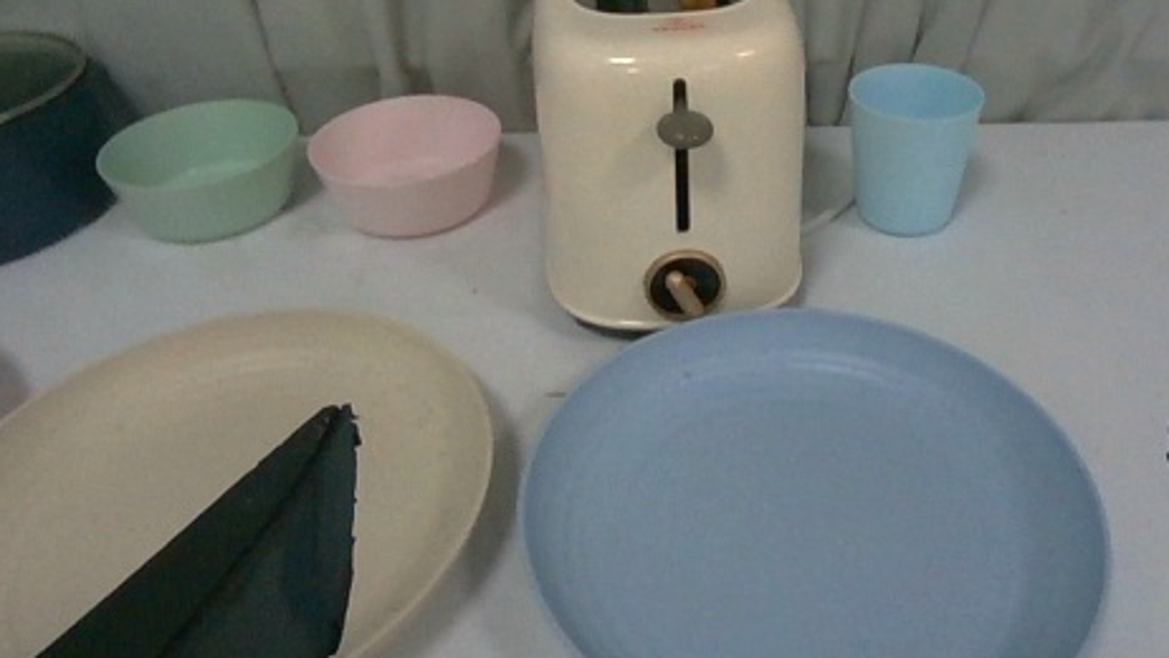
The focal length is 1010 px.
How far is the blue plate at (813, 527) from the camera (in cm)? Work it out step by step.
True size ~ 21.9 cm
Edge pixels: (527, 540), (1107, 540)
Size in the image = 1107 - 527 = 580 px
Depth = focal length * true size / size in the image = 1010 * 21.9 / 580 = 38.1 cm
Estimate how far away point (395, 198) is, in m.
0.598
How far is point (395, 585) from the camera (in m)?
0.379
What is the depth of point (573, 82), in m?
0.460
